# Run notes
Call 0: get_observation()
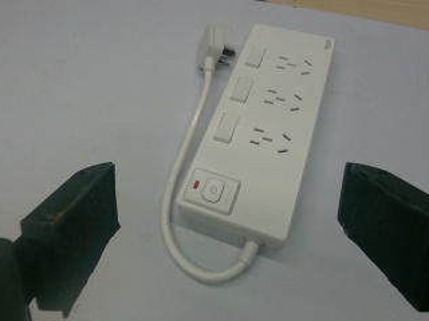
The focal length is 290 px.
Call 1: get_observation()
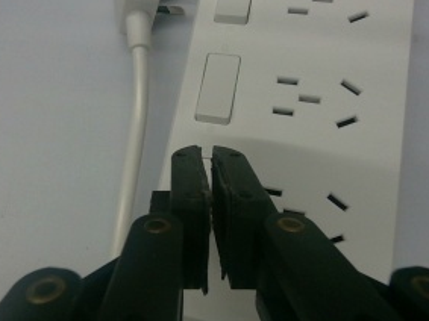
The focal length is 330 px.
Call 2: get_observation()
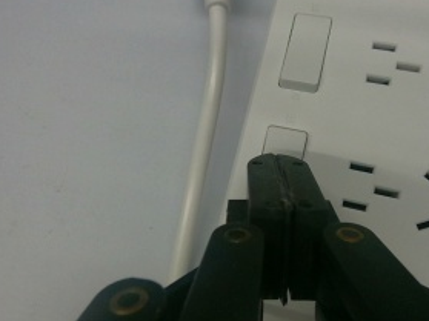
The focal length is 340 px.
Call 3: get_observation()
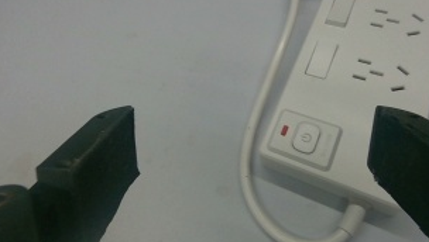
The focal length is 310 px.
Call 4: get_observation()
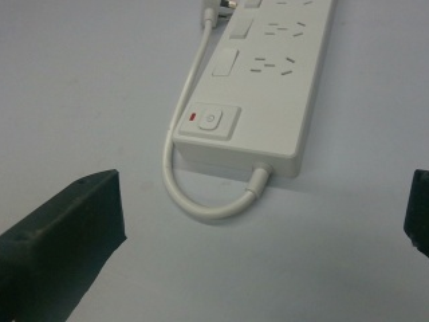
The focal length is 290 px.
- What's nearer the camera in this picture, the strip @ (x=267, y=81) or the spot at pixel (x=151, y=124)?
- The strip @ (x=267, y=81)
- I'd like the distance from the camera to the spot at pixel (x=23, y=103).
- 31.0 cm
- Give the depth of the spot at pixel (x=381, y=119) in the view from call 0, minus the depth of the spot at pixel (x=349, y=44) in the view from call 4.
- 3.8 cm
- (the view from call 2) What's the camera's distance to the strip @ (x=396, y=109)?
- 10.7 cm
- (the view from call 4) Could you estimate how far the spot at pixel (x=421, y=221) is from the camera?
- 7.9 cm
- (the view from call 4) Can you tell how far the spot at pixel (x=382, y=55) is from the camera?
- 22.6 cm
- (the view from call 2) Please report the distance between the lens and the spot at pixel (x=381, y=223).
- 10.2 cm
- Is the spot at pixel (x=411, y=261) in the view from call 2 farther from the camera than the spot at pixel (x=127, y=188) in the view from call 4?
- No
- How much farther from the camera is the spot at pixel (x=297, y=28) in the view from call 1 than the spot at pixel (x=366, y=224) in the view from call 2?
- 3.3 cm
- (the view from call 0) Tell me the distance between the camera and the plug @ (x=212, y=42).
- 28.4 cm
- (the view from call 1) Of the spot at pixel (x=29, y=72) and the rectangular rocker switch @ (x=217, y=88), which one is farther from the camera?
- The spot at pixel (x=29, y=72)
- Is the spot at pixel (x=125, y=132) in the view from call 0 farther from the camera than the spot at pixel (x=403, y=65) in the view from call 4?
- Yes
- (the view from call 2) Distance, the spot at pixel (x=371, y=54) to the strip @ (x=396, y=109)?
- 2.2 cm
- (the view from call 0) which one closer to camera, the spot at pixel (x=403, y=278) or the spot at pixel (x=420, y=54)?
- The spot at pixel (x=403, y=278)
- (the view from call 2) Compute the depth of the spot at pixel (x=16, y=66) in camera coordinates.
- 17.8 cm
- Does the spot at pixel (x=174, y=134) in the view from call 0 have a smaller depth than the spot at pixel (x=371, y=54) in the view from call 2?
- No
